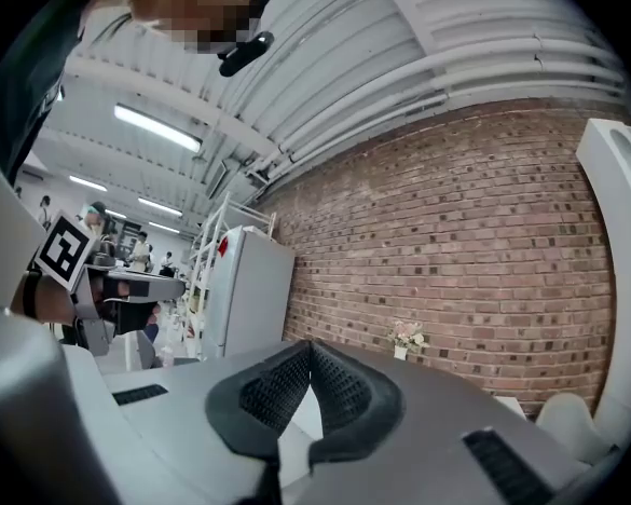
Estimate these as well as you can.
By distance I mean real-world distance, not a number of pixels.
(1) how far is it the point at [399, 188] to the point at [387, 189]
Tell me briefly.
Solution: Somewhere around 9.0 cm.
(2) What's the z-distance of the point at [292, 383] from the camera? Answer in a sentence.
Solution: That's 8.1 cm.
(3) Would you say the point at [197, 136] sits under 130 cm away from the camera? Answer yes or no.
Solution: No
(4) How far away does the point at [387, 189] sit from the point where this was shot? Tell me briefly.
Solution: 111.6 cm from the camera.
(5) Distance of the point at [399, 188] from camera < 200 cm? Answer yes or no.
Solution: Yes
